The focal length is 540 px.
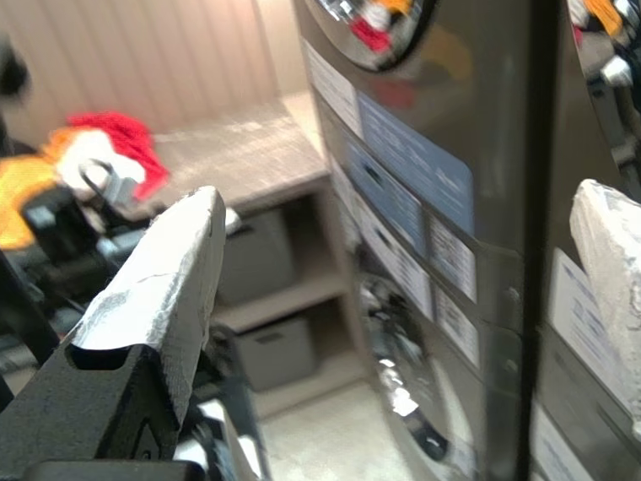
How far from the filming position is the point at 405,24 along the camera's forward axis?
54.5 centimetres

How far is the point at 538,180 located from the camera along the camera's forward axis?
20.78 inches

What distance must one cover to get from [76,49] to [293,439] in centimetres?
120.5

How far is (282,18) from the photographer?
1.413 meters

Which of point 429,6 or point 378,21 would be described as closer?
point 429,6

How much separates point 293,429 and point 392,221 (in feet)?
3.463

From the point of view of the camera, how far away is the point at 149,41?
1370 millimetres

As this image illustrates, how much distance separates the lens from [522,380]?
2.379ft

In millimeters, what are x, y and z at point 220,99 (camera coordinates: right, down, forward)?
(-264, -378, 1493)

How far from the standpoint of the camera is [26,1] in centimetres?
126.1

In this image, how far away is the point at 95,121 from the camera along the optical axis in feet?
4.601

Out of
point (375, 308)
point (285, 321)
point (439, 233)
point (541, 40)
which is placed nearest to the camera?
point (541, 40)

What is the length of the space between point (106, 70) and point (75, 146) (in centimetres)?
20.8

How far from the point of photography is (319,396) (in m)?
1.720

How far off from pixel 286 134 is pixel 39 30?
60.9 centimetres

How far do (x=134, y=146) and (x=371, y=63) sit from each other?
0.893 meters

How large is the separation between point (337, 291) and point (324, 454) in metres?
0.488

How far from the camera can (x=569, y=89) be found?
0.366m

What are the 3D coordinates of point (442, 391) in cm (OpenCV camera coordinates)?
(22.4, 27.4, 101.2)

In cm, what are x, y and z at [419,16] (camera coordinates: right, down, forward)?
(9.4, -21.2, 51.3)

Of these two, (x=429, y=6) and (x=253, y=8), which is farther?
(x=253, y=8)

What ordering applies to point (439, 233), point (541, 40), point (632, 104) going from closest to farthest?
1. point (632, 104)
2. point (541, 40)
3. point (439, 233)
